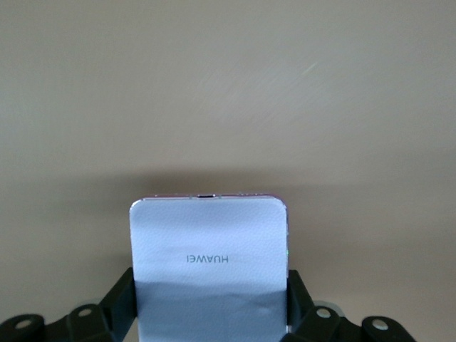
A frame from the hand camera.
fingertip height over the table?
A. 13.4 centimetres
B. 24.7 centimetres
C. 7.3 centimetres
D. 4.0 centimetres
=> D.
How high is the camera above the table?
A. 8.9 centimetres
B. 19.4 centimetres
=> B.
